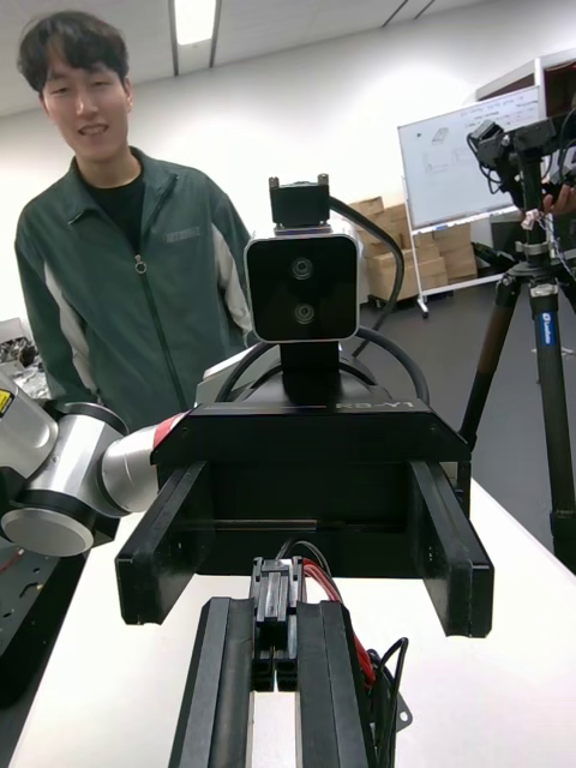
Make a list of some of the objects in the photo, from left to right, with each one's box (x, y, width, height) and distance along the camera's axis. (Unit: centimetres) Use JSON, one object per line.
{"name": "brown cardboard box", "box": [349, 197, 35, 21], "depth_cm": 453.9}
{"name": "brown cardboard box", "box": [366, 251, 82, 49], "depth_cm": 472.1}
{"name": "brown cardboard box", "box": [384, 204, 23, 17], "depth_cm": 453.1}
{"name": "white whiteboard", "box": [398, 86, 141, 143], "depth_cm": 417.7}
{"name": "brown cardboard box", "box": [414, 232, 23, 18], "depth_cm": 452.8}
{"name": "brown cardboard box", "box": [416, 244, 24, 21], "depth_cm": 456.6}
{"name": "brown cardboard box", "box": [433, 224, 39, 26], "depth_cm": 453.8}
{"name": "brown cardboard box", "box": [442, 244, 36, 39], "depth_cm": 460.6}
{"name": "black tripod", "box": [461, 124, 115, 448], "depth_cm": 84.4}

